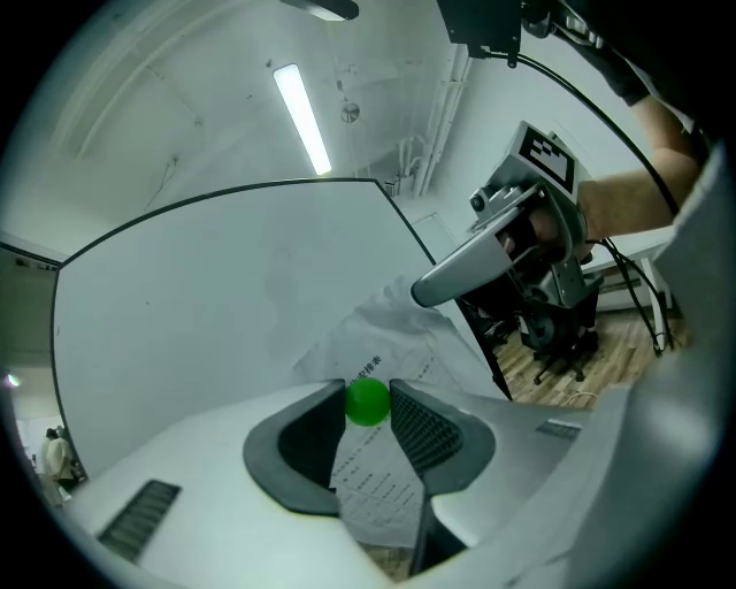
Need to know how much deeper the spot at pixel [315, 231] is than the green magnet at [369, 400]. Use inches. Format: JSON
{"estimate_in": 12.3}
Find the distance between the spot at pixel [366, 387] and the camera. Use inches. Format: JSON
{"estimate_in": 4.5}
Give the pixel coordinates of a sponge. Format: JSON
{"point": null}
